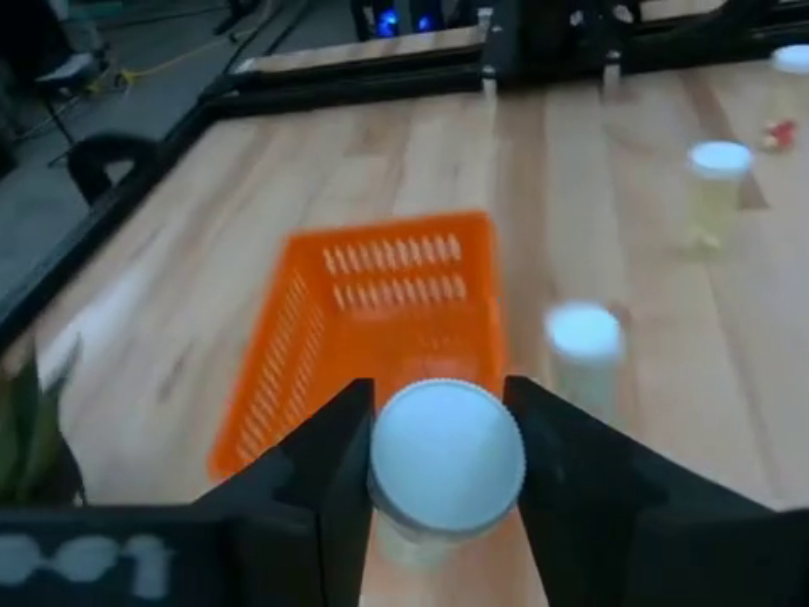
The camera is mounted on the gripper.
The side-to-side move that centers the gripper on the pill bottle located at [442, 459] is 0.3 cm left.
